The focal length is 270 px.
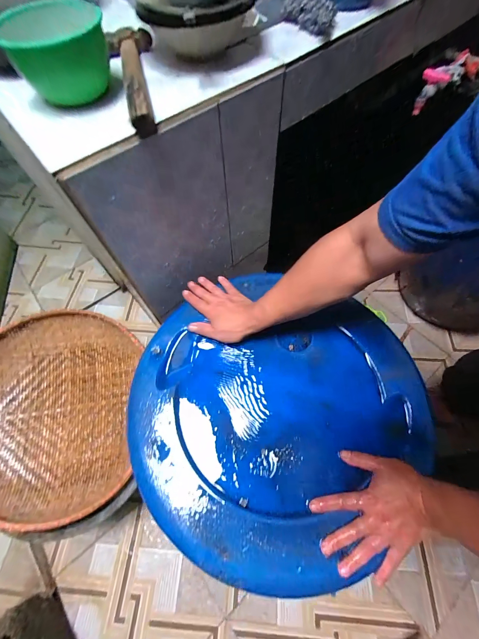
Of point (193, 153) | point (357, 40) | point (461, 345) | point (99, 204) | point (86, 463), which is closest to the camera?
point (99, 204)

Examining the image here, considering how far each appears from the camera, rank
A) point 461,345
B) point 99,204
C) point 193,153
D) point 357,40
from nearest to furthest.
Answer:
point 99,204
point 193,153
point 357,40
point 461,345

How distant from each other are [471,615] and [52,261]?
2066mm

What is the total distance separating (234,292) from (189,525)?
39.9 cm

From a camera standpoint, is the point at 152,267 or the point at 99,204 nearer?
the point at 99,204

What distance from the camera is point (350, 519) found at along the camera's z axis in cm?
39.1

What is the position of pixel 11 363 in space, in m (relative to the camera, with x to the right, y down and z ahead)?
(-0.679, 0.131, 0.806)

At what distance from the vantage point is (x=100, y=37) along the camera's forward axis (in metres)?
0.345

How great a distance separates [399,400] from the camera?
475 mm

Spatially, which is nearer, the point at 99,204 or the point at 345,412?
the point at 99,204

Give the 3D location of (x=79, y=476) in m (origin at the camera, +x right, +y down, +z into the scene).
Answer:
(-0.435, 0.424, 0.736)

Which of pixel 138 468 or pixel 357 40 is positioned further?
pixel 357 40

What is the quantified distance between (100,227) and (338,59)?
52.7 centimetres

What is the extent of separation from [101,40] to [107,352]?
2.392 feet

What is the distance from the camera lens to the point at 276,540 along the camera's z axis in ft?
1.278

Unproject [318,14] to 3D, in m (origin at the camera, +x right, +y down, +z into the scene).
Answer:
(0.130, -0.501, 0.447)

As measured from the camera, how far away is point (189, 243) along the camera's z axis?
22.83 inches

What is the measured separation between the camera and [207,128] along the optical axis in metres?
0.422

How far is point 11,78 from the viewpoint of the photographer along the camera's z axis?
0.428 meters

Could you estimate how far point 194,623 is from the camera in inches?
30.81

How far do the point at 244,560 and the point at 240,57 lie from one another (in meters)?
0.826

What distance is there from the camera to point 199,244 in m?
0.602

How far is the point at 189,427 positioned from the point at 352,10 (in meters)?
0.801
